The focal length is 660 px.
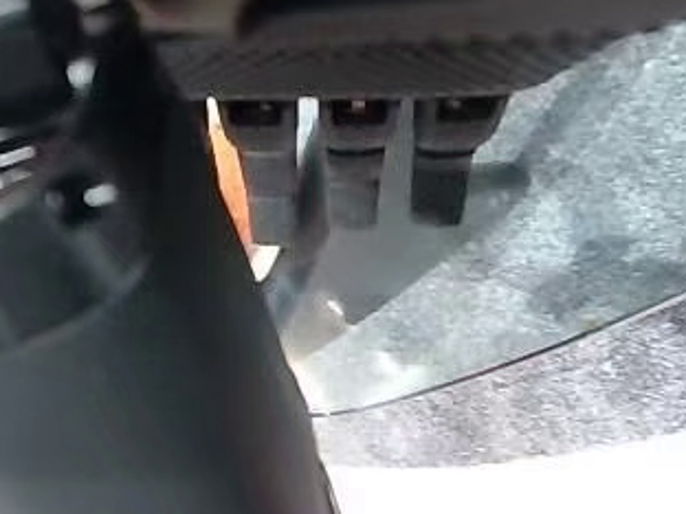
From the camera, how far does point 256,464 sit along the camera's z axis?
0.071 meters

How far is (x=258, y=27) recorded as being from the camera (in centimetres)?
6.2

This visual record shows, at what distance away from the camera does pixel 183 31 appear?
0.064 metres

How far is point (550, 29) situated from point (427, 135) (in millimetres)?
91

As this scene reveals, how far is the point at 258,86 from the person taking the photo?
78 millimetres

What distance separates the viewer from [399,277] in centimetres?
32.1

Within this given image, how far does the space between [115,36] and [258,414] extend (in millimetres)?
40

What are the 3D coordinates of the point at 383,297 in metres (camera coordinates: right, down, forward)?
(0.018, 0.020, 0.330)

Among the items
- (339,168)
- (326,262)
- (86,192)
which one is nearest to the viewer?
(86,192)

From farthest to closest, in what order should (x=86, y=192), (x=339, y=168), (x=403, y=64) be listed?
1. (x=339, y=168)
2. (x=403, y=64)
3. (x=86, y=192)

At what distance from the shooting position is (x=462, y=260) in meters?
0.309

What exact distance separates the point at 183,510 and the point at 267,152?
0.091 m

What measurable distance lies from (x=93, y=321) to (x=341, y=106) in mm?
92

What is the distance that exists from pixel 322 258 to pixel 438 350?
87 millimetres

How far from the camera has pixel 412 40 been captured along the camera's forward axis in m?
0.065

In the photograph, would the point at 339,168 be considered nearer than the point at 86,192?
No

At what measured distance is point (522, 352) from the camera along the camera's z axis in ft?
1.032

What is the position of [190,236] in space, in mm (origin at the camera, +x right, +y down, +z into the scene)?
(-14, -2, 60)

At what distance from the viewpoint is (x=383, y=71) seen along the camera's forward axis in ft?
0.241

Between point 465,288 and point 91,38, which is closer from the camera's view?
point 91,38

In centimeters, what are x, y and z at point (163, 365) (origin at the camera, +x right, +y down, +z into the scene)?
(-1.7, 1.0, 5.9)

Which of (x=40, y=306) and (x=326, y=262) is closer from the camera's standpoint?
(x=40, y=306)

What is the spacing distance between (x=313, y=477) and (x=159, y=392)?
3.4cm
